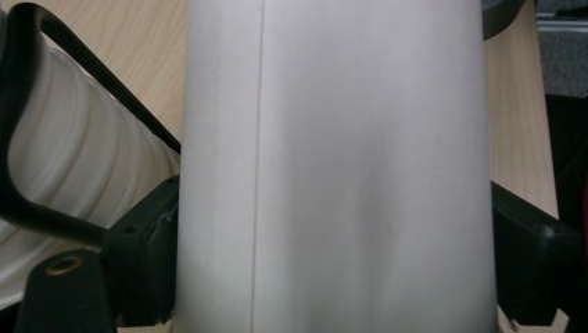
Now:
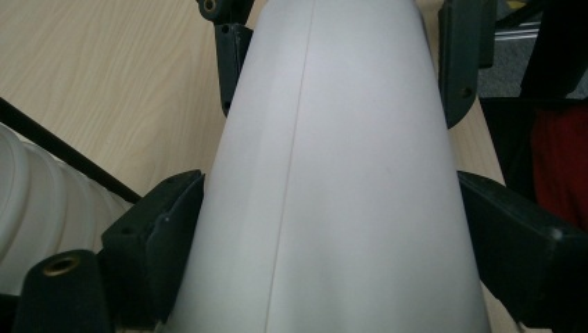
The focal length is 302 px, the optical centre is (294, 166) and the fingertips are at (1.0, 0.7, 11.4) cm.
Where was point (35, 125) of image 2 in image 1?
[95, 60]
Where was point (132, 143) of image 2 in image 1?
[176, 91]
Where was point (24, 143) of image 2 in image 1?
[86, 77]
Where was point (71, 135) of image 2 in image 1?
[120, 75]
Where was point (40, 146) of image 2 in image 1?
[99, 82]
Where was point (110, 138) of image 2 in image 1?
[155, 82]
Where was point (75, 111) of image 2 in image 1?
[125, 52]
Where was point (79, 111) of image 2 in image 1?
[129, 53]
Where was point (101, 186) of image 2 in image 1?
[147, 128]
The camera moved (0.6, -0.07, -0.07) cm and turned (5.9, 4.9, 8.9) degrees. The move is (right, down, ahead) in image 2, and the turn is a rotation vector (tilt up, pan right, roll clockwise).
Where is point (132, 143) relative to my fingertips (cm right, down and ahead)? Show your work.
Match in image 1: (176, 91)
Lens distortion: small
Without the rotation = (176, 91) rotated by (-5.9, -4.9, -8.9) degrees = (139, 142)
Parallax in x = 139 - 132 = 7 px, too small to triangulate
Depth ≈ 23.4 cm
Right of the camera = (x - centre x) × depth / focal length = (132 - 294) × 23.4 / 302 = -12.6 cm
Down from the camera = (y - centre y) × depth / focal length = (143 - 166) × 23.4 / 302 = -1.8 cm
From the fingertips = (right, down, depth) - fingertips = (-12.6, -1.8, 23.4) - (1.0, 0.7, 11.4) = (-13.6, -2.5, 12.0) cm
Would the fingertips close on that exact spot? no
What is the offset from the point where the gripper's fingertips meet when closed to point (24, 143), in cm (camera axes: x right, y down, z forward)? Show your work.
Match in image 1: (86, 77)
Lens distortion: small, but the parallax is too slight for a reliable depth
Depth ≈ 9.9 cm
Right of the camera ≈ -9.0 cm
Down from the camera ≈ -0.8 cm
From the fingertips = (right, down, depth) - fingertips = (-9.0, -0.8, 9.9) - (1.0, 0.7, 11.4) = (-10.0, -1.5, -1.5) cm
Would the fingertips close on that exact spot? no
